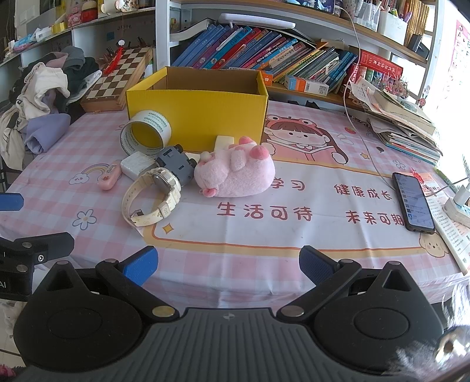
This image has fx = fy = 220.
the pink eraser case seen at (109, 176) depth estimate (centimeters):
30
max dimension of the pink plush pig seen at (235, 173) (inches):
4
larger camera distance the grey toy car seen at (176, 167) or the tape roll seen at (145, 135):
tape roll
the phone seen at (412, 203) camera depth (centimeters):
32
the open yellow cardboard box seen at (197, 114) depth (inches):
13
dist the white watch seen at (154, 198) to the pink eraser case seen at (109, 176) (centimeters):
8
